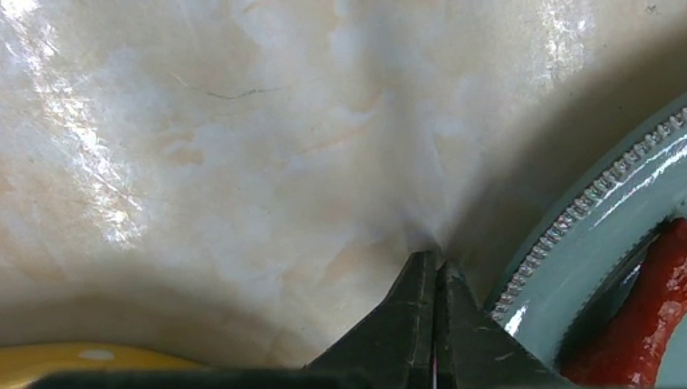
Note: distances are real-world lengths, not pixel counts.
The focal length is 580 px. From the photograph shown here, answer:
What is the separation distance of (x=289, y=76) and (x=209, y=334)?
0.235 feet

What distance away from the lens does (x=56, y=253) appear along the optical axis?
14.3cm

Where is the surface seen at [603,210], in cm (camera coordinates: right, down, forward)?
(6.0, 0.4, 12.7)

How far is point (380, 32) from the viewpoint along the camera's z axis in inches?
4.88

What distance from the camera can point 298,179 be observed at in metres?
0.138

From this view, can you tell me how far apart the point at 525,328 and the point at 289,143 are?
73 mm

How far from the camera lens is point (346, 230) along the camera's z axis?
0.474 feet

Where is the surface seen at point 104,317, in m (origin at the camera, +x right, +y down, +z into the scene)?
(-0.058, 0.030, 0.151)

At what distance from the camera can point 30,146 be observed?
5.19 inches

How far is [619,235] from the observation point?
13.2 cm

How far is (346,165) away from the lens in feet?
0.449

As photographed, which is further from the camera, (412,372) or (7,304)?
(7,304)

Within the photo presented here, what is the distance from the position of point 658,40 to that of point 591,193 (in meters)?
0.041

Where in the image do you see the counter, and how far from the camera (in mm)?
(191, 78), 127 mm

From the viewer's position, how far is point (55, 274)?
0.146 meters

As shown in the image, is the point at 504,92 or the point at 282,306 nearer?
the point at 504,92

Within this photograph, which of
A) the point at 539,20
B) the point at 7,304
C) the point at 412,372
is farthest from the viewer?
the point at 7,304

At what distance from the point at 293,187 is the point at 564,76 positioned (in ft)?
0.226
